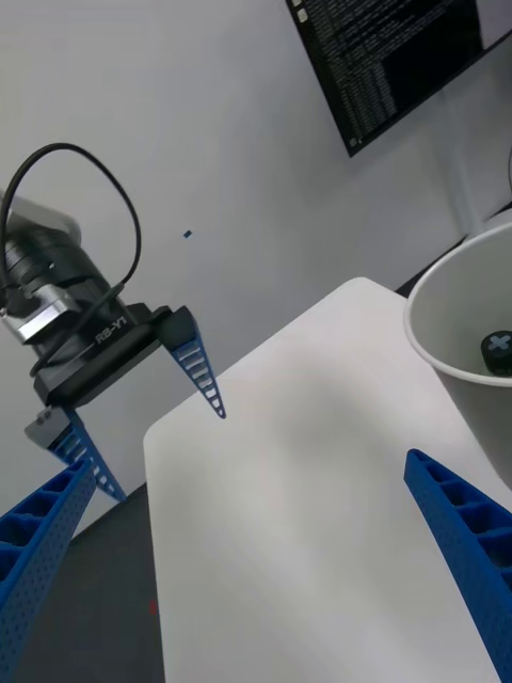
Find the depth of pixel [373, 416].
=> 62.7 cm.
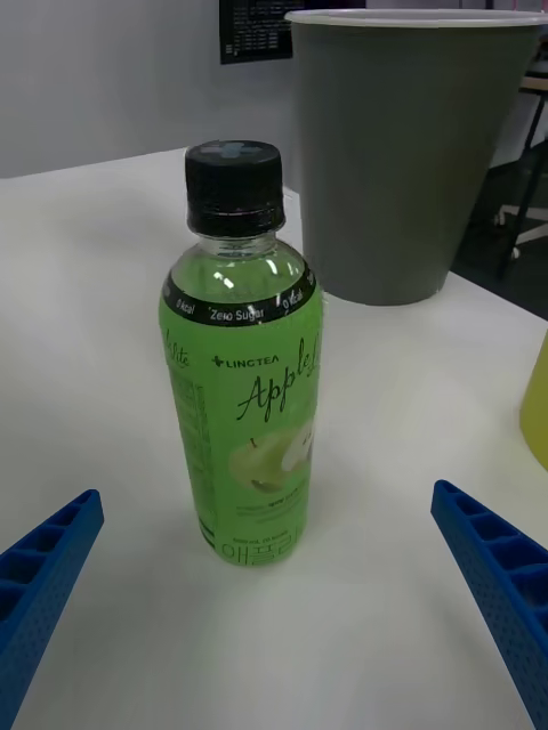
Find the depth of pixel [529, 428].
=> 31.2 cm.
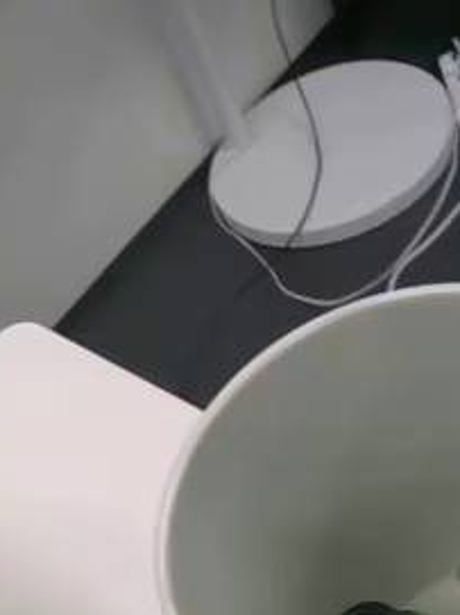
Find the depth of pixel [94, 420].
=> 74.3 cm.
